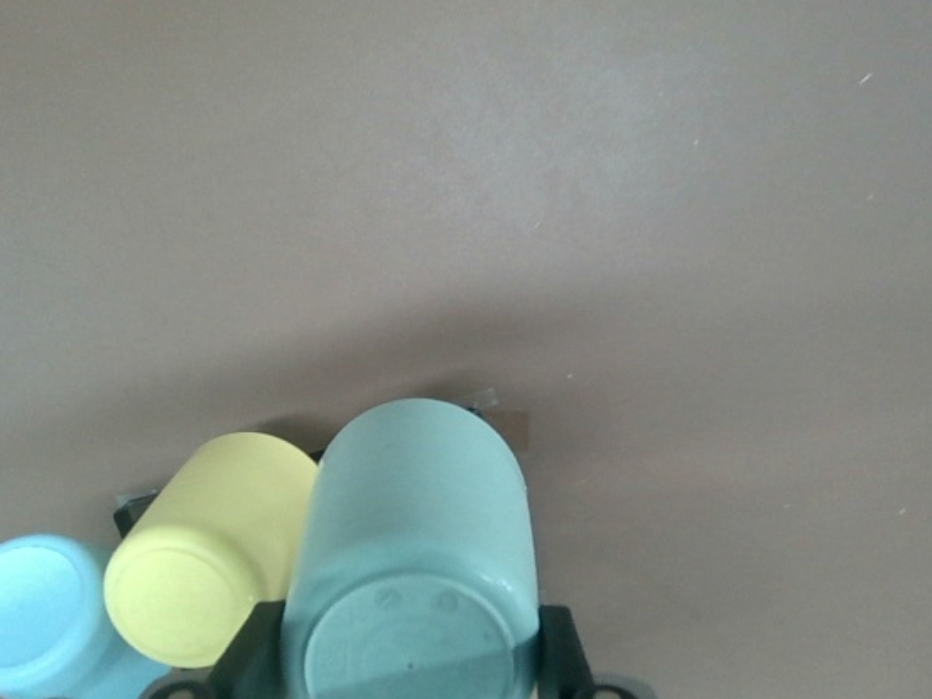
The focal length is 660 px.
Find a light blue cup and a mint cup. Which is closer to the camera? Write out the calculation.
Light blue cup: at (22, 620), depth ~ 24.1 cm
Mint cup: at (407, 583), depth ~ 13.0 cm
Depths: 13.0 < 24.1
Closer: mint cup
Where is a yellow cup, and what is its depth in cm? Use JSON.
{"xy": [205, 569], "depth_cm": 22.3}
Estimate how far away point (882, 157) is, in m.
0.33
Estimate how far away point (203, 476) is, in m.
0.26
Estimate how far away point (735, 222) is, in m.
0.34
